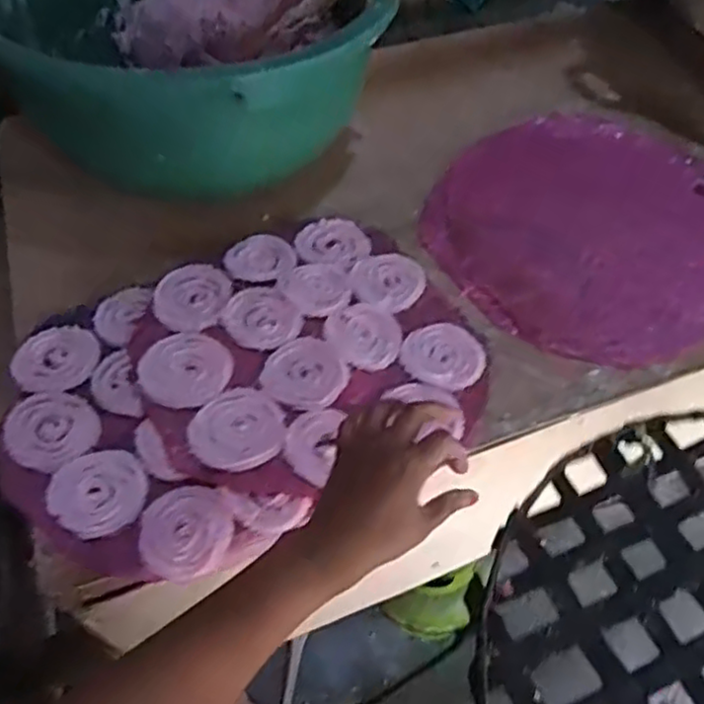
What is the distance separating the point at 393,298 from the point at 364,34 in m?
0.254

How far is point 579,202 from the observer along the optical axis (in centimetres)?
79.5

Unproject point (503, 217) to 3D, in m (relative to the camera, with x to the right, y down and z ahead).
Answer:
(0.175, -0.153, 0.787)

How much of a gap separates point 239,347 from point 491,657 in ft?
1.244

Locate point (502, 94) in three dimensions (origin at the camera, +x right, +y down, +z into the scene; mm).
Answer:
(206, -349, 940)

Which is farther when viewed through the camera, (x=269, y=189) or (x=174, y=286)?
(x=269, y=189)

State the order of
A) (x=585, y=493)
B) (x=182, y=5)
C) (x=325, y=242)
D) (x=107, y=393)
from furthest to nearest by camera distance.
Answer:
(x=182, y=5) → (x=325, y=242) → (x=107, y=393) → (x=585, y=493)

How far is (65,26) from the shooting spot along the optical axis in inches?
35.82

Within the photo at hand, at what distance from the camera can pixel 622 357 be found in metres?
0.672

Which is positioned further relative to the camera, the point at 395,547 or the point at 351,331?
the point at 351,331

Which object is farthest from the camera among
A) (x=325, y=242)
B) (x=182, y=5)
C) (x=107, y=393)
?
(x=182, y=5)

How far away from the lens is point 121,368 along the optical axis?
0.660m

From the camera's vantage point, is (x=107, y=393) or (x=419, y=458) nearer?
(x=419, y=458)

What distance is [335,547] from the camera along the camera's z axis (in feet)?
1.503

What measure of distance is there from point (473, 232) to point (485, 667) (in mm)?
508

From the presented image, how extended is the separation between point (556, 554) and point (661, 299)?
0.384 m

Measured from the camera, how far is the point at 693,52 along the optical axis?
3.265 feet

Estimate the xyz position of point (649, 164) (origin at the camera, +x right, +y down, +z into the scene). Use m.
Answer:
(0.363, -0.227, 0.827)

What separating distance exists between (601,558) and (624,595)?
0.026 meters

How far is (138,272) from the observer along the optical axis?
2.637 ft

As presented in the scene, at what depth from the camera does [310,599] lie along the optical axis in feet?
1.463

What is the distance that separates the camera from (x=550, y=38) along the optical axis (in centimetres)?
99.7
